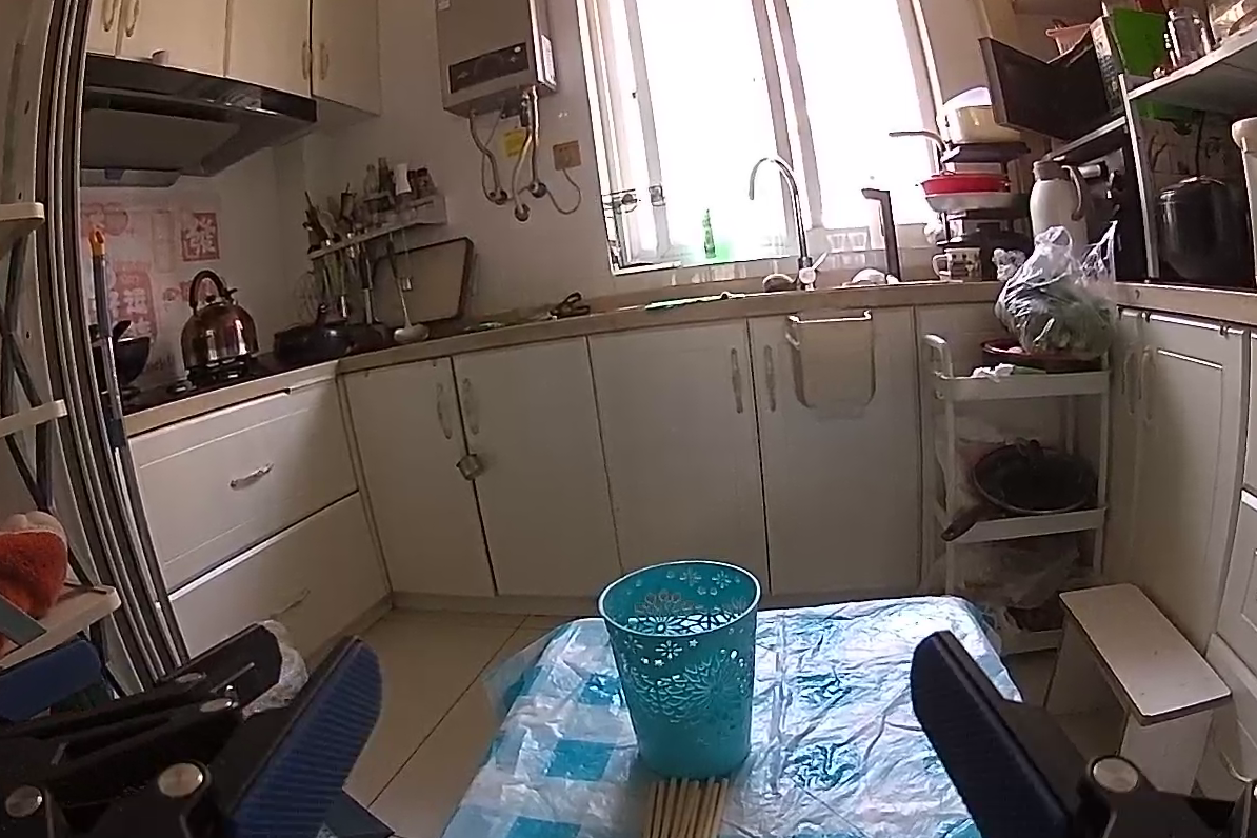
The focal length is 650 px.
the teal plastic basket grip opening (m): 0.108
